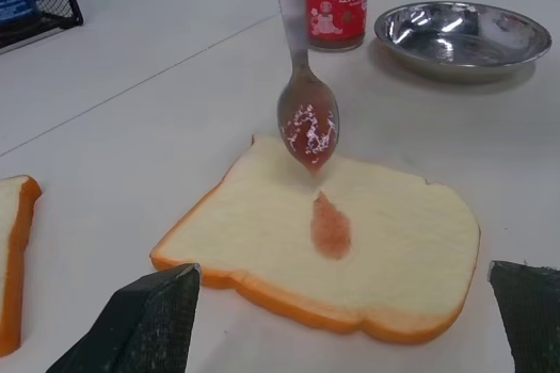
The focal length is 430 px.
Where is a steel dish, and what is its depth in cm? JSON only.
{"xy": [462, 37], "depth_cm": 37.9}
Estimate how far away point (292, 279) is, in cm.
18.0
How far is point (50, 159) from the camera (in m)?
0.261
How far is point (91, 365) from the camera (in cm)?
6.0
